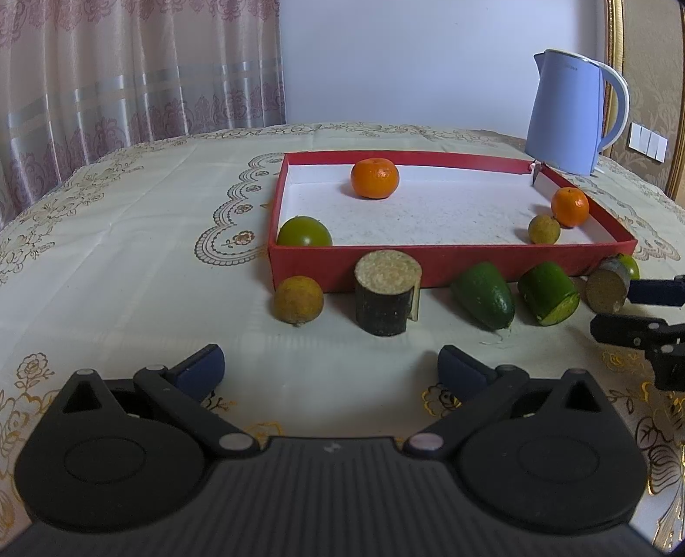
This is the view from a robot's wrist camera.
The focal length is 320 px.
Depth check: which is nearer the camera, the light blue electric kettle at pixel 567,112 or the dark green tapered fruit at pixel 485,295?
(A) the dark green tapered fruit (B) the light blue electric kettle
(A)
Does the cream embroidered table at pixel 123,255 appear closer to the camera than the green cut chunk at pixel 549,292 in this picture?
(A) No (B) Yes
(A)
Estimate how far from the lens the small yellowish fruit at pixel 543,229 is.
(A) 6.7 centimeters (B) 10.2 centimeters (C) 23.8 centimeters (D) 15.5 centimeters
(C)
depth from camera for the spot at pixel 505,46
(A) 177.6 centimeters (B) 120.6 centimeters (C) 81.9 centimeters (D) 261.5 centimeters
(C)
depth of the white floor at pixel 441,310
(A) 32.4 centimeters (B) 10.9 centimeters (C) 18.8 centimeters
(C)
